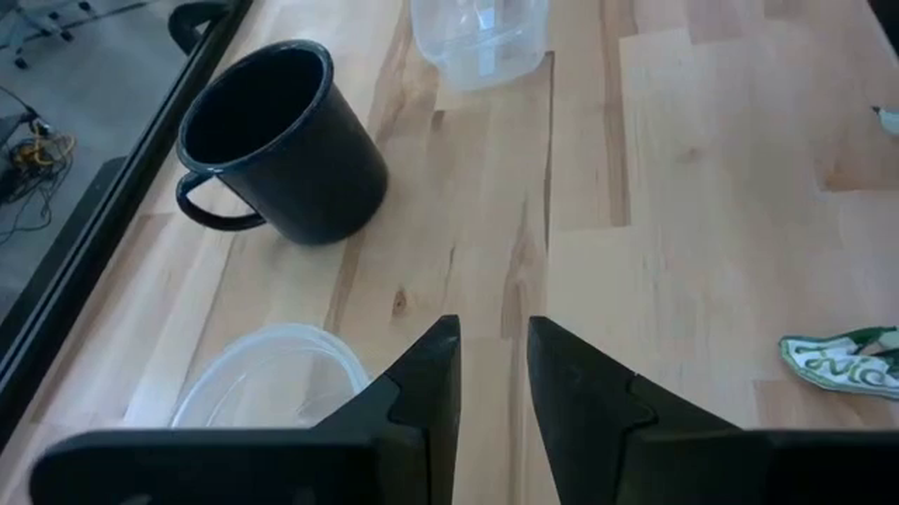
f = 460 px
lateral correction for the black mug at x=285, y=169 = left
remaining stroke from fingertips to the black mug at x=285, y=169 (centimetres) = 14.8
